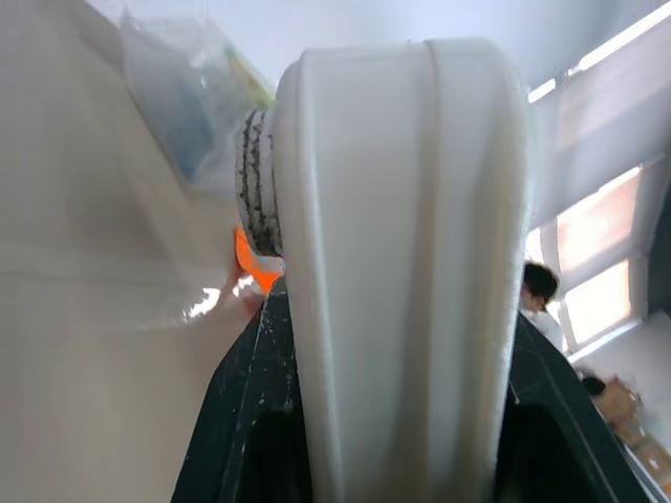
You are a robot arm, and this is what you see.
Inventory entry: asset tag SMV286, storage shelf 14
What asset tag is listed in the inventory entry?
The asset tag listed is SMV286.
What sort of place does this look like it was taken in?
It looks like an indoor room with tall windows and a pale, shiny table.
Depth-wise, which is further back, point (406,348) or point (134,211)?
point (134,211)
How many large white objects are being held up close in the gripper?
One
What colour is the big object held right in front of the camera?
White
What depth does the camera see the spot @ (398,263) at?
roughly 5.7 centimeters
